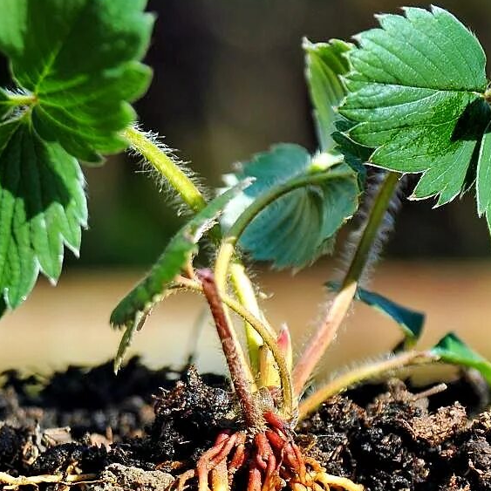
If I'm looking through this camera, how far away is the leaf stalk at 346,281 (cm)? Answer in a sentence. From the viewpoint of this photo, the leaf stalk at 346,281 is 31.1 centimetres away.
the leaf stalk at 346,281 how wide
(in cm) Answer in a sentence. The leaf stalk at 346,281 has a width of 0.3 centimetres.
